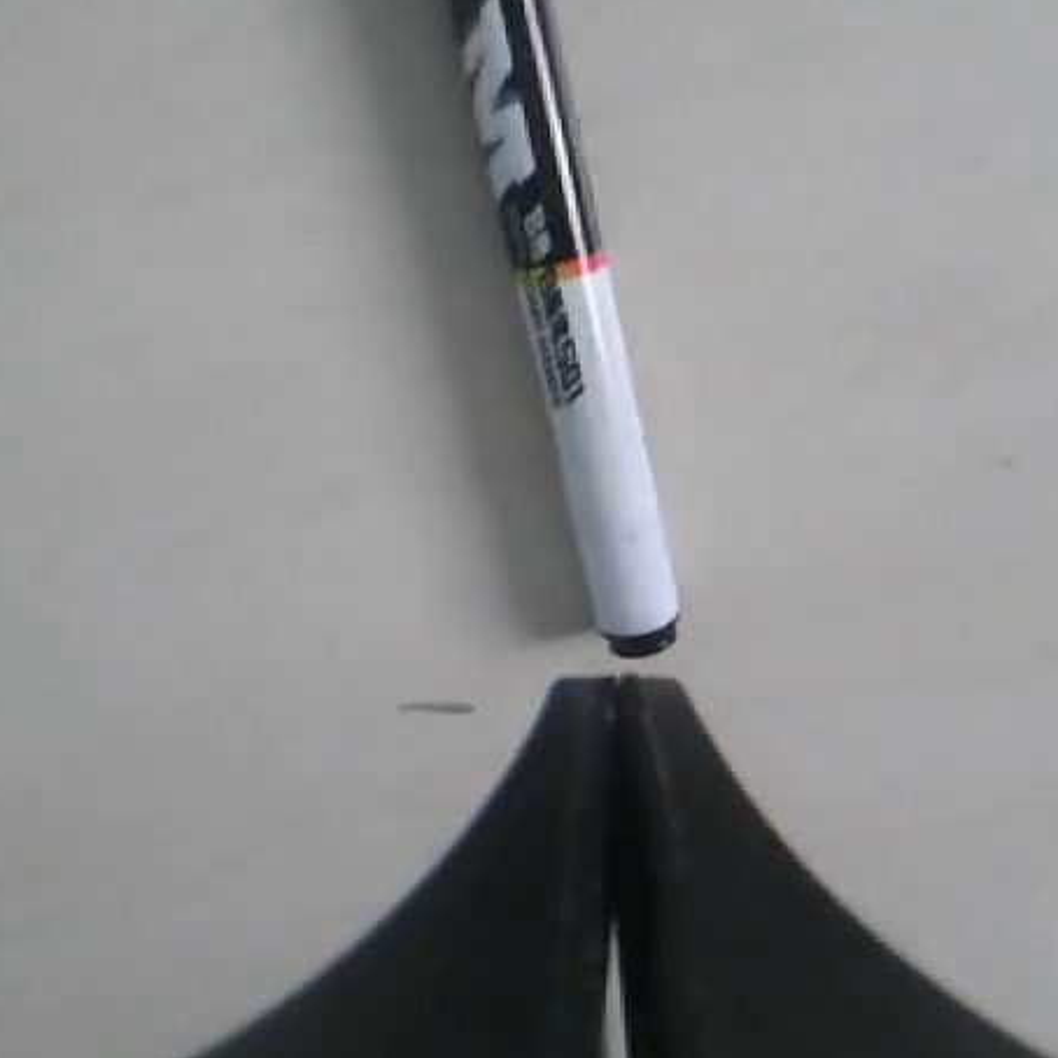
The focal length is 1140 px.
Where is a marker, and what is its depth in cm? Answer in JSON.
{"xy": [576, 348], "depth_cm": 17.8}
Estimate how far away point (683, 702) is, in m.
0.110
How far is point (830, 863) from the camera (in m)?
0.235
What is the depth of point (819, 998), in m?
0.065
